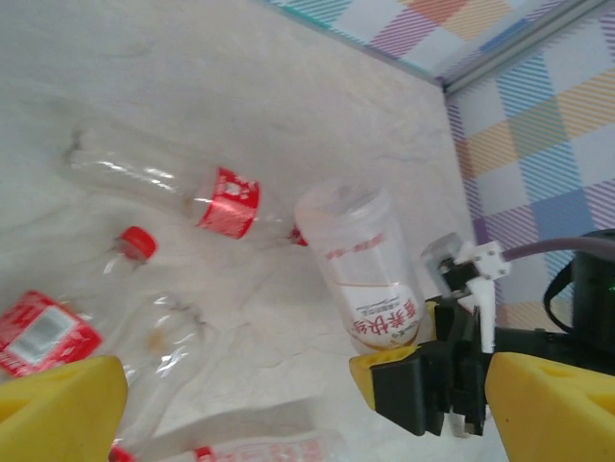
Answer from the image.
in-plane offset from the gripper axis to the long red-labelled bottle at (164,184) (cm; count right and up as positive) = -13.4, -4.7
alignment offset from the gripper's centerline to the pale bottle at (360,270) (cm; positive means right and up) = +4.0, -6.6
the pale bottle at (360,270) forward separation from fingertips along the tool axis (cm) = 15.5
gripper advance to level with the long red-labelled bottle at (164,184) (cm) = 28.3
